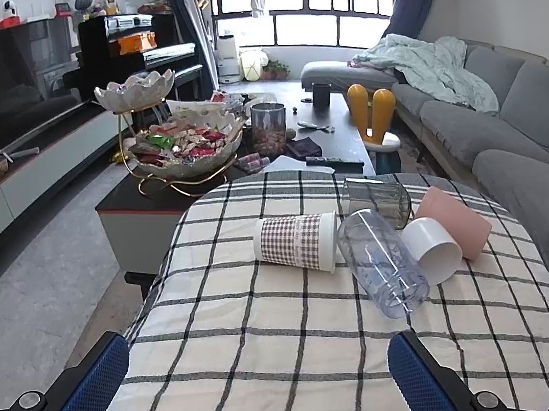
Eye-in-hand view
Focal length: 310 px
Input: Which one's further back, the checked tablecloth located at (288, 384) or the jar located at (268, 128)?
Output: The jar.
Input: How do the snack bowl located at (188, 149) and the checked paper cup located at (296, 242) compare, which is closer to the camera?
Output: The checked paper cup.
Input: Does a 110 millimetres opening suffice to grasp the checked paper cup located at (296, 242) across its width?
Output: Yes.
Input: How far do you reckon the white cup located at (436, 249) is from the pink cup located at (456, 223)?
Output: 8.0 centimetres.
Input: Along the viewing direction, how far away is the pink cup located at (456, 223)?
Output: 35.2 centimetres.
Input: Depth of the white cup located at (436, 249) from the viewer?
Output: 31.2 centimetres.
